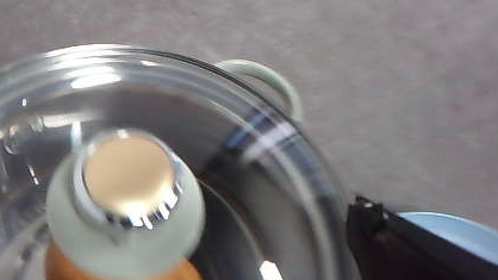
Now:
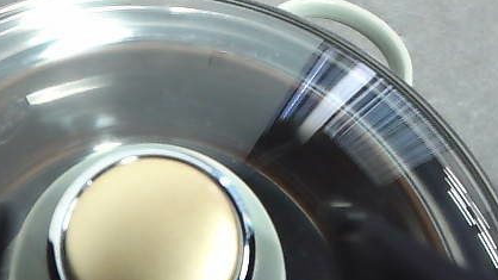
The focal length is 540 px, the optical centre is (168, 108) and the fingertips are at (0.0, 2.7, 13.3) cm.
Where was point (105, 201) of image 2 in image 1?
[103, 157]
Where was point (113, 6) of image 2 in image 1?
[104, 59]
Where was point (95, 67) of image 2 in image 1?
[91, 99]
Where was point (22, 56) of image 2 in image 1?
[43, 90]
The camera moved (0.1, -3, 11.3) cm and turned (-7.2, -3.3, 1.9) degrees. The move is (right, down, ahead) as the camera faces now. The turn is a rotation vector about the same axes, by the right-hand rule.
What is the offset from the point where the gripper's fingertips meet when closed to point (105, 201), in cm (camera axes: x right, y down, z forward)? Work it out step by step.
Same point in image 1: (103, 157)
Lens distortion: small
With the camera's turn undone = (103, 157) rotated by (7.2, 3.3, -1.9) degrees = (135, 91)
Shift in y = 91 - 201 = -110 px
Pixels from centre = 91 - 108 = -17 px
Depth = (focal length * move down - pixels from centre * move ahead) / shift = (540 * (-3) - (-17) * 11.3) / (-110) = (-1620 - (-192.1)) / (-110) = -1427.9 / (-110) = 13.0 cm
Right of the camera = (x - centre x) * depth / focal length = (105 - 168) * 13.0 / 540 = -1.5 cm
Down from the camera = (y - centre y) * depth / focal length = (201 - 108) * 13.0 / 540 = 2.2 cm
From the fingertips = (right, down, depth) - fingertips = (-1.5, 2.2, 13.0) - (0.0, 2.7, 13.3) = (-1.5, -0.5, -0.3) cm
Between the fingers? yes
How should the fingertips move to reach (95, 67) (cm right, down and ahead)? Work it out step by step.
Same point in image 1: (91, 99)
Lens distortion: small
With the camera's turn undone = (91, 99) rotated by (7.2, 3.3, -1.9) degrees = (121, 33)
Shift in y = 33 - 67 = -34 px
Pixels from centre = 33 - 108 = -75 px
Depth = (focal length * move down - pixels from centre * move ahead) / shift = (540 * (-3) - (-75) * 11.3) / (-34) = (-1620 - (-847.5)) / (-34) = -772.5 / (-34) = 22.7 cm
Right of the camera = (x - centre x) * depth / focal length = (95 - 168) * 22.7 / 540 = -3.1 cm
Down from the camera = (y - centre y) * depth / focal length = (67 - 108) * 22.7 / 540 = -1.7 cm
From the fingertips = (right, down, depth) - fingertips = (-3.1, -1.7, 22.7) - (0.0, 2.7, 13.3) = (-3.1, -4.4, 9.4) cm
Between the fingers? no
